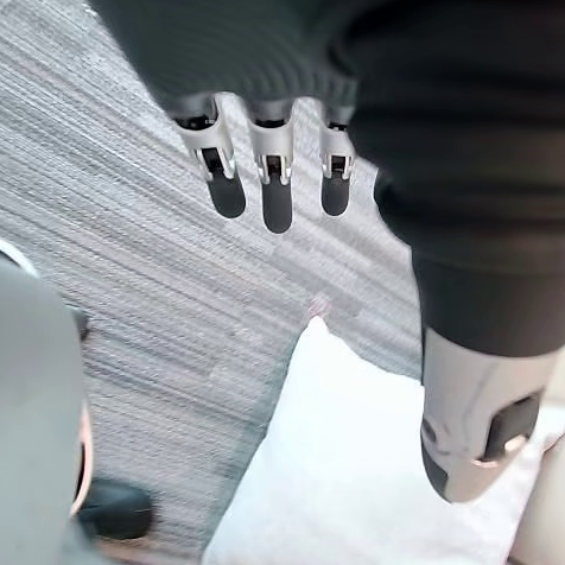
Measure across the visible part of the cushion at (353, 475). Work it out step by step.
Actual size ≈ 32.7 cm
Edge pixels: (262, 441), (513, 535)
Apparent size = sqrt((513 - 262)^2 + (535 - 441)^2) = 268 px
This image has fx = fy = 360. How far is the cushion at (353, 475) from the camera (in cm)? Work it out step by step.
Distance = focal length * actual size / apparent size = 360 * 32.7 / 268 = 43.9 cm
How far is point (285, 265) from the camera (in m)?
0.601
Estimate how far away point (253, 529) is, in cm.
46.5
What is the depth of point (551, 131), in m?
0.046
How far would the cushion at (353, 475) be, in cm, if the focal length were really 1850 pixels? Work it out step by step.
Distance = focal length * actual size / apparent size = 1850 * 32.7 / 268 = 225.7 cm
